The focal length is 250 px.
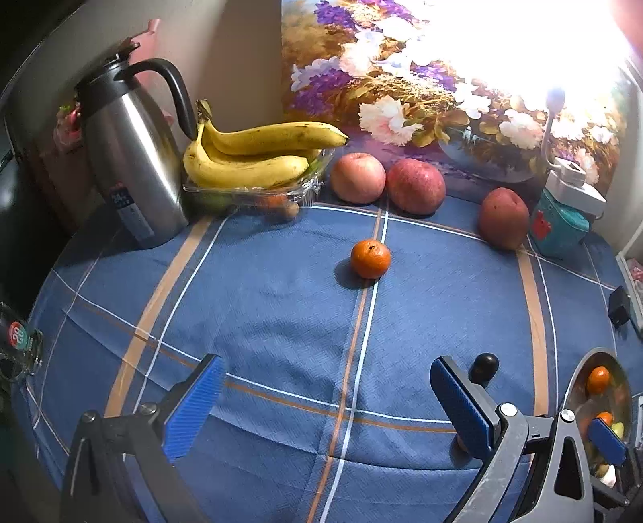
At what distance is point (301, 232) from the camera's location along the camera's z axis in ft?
0.937

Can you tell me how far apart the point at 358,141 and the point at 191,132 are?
0.224 m

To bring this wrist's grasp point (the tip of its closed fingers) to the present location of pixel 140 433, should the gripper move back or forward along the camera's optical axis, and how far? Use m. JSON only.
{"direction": "back", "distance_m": 0.081}

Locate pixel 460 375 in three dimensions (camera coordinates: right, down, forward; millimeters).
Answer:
(56, 38, 86)

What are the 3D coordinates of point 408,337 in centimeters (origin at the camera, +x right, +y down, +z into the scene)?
(7.6, 5.0, 21.2)

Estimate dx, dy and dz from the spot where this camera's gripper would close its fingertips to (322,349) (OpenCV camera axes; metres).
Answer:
(-0.002, 0.023, 0.079)

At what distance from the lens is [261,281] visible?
0.818 feet

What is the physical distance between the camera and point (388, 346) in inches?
8.24

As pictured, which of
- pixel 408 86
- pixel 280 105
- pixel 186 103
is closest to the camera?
pixel 186 103

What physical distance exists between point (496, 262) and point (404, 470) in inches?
10.08

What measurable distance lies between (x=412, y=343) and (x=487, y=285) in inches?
4.79

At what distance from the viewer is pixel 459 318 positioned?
0.720 feet

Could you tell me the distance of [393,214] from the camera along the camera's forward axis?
300 mm

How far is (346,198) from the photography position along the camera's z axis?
304mm

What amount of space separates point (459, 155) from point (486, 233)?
0.395 feet

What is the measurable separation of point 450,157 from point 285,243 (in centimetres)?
26.2

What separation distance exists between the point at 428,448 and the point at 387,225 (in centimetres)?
24.5

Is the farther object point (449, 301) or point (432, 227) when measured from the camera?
point (432, 227)

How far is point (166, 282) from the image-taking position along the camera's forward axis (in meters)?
0.252

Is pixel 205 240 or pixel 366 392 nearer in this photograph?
pixel 366 392

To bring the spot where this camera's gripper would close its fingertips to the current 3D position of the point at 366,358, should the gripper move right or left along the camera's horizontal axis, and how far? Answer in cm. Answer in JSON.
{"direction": "right", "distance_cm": 3.6}

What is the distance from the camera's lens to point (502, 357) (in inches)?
7.58

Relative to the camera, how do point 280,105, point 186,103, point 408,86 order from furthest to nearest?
point 280,105
point 408,86
point 186,103

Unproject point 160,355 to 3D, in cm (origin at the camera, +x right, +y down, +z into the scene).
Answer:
(-16.8, 7.4, 20.3)

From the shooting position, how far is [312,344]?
0.212 metres

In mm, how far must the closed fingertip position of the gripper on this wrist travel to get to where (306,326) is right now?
92
